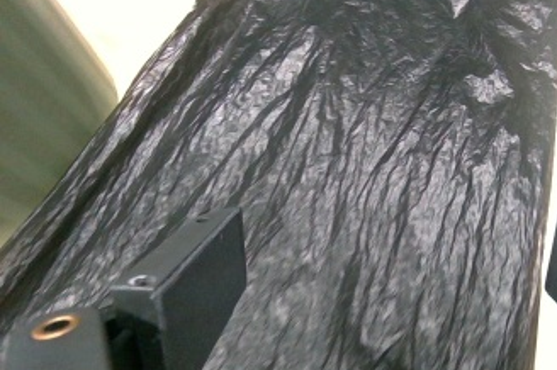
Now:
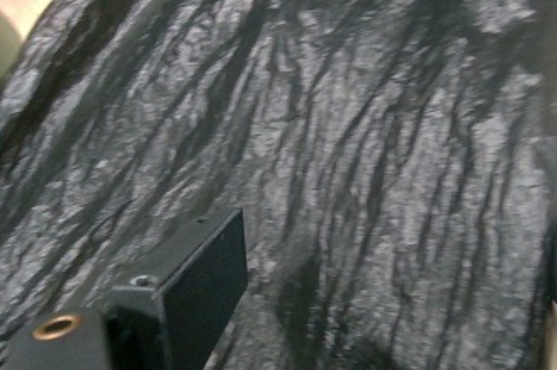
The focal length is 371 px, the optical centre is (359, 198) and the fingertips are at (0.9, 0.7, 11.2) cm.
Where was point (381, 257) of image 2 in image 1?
[406, 256]
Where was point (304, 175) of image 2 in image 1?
[346, 196]
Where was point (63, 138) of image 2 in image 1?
[152, 161]
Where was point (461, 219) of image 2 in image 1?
[464, 231]
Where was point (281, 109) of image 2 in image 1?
[327, 147]
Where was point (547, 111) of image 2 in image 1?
[523, 160]
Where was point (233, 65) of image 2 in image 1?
[288, 111]
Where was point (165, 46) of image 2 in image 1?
[235, 94]
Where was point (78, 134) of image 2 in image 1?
[168, 157]
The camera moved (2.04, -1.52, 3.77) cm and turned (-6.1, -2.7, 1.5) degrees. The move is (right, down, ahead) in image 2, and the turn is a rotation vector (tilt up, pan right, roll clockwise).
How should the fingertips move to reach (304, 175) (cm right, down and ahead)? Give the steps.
Same point in image 1: (346, 196)
Lens distortion: small
With the camera's turn undone = (346, 196) rotated by (6.1, 2.7, -1.5) degrees = (363, 156)
Shift in x = 363 - 304 = 59 px
Pixels from centre = 363 - 359 = 4 px
Depth = (focal length × move right - pixels from centre × move ahead) / shift = (371 × 2.04 - 4 × 3.77) / 59 = (756.84 - 15.08) / 59 = 741.76 / 59 = 12.6 cm
Right of the camera = (x - centre x) × depth / focal length = (304 - 359) × 12.6 / 371 = -1.9 cm
Down from the camera = (y - centre y) × depth / focal length = (175 - 198) × 12.6 / 371 = -0.8 cm
Offset = (right, down, depth) - fingertips = (-1.9, -0.8, 12.6) - (0.9, 0.7, 11.2) = (-2.8, -1.5, 1.4) cm
Would closing now pinch that exact spot? no
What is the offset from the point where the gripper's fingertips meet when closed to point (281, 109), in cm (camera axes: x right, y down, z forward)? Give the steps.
Same point in image 1: (327, 147)
Lens distortion: small
With the camera's turn undone = (327, 147) rotated by (6.1, 2.7, -1.5) degrees = (342, 107)
Shift in x = 342 - 281 = 61 px
Pixels from centre = 342 - 359 = -17 px
Depth = (focal length × move right - pixels from centre × move ahead) / shift = (371 × 2.04 - (-17) × 3.77) / 61 = (756.84 - (-64.09)) / 61 = 820.93 / 61 = 13.5 cm
Right of the camera = (x - centre x) × depth / focal length = (281 - 359) × 13.5 / 371 = -2.8 cm
Down from the camera = (y - centre y) × depth / focal length = (109 - 198) × 13.5 / 371 = -3.2 cm
Offset = (right, down, depth) - fingertips = (-2.8, -3.2, 13.5) - (0.9, 0.7, 11.2) = (-3.7, -3.9, 2.3) cm
Would closing now pinch that exact spot? no
